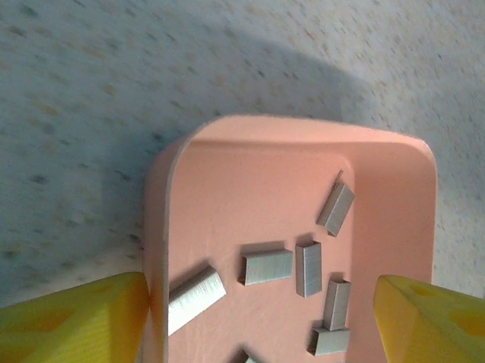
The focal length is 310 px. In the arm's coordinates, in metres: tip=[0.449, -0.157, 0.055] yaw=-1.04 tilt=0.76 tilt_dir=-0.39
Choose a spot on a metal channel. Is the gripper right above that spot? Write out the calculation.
Metal channel: pixel (193, 297)
Going straight down, the gripper lands at: (201, 258)
Gap right in the picture: about -0.004 m
Gap up in the picture: about -0.014 m
Picture right, in the arm's axes = (cos(yaw), sin(yaw)) = (cos(-1.04), sin(-1.04)) = (0.506, -0.862)
Picture up, in the arm's axes = (-sin(yaw), cos(yaw)) = (0.862, 0.506)
Move = gap right * picture right + gap up * picture up = -0.004 * (0.506, -0.862) + (-0.014) * (0.862, 0.506) = (-0.014, -0.004) m
New position = tip + move = (0.449, -0.157) + (-0.014, -0.004) = (0.435, -0.161) m
Distance to move = sqrt((-0.014)^2 + (-0.004)^2) = 0.015 m
Lined up (within 0.02 m)? 0.015 < 0.02, so yes
